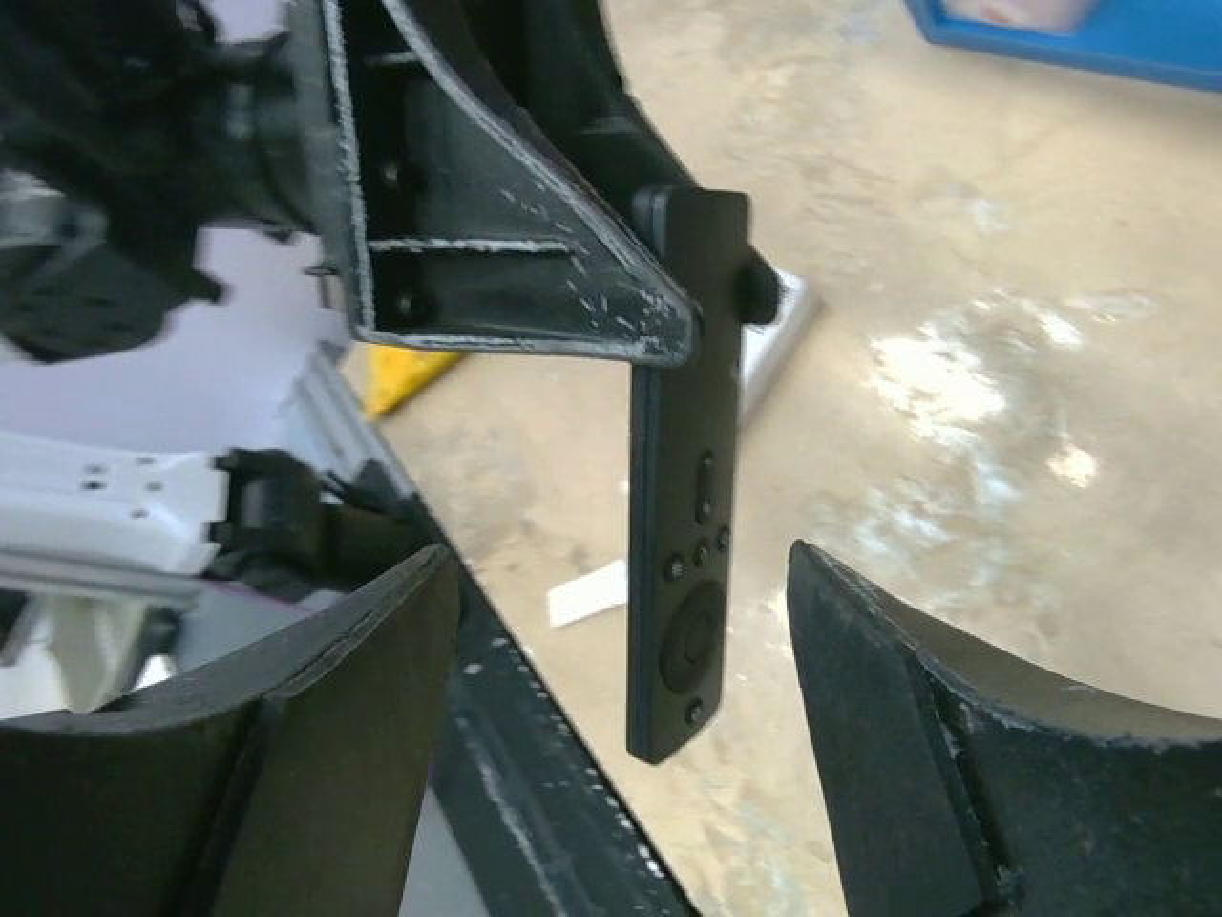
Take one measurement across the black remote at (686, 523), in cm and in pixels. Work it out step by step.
Physical size ≈ 14.3 cm
Edge pixels: (680, 746), (696, 187)
Apparent size = sqrt((696 - 680)^2 + (746 - 187)^2) = 559 px
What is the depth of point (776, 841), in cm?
34.0
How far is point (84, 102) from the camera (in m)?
0.20
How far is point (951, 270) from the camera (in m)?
0.35
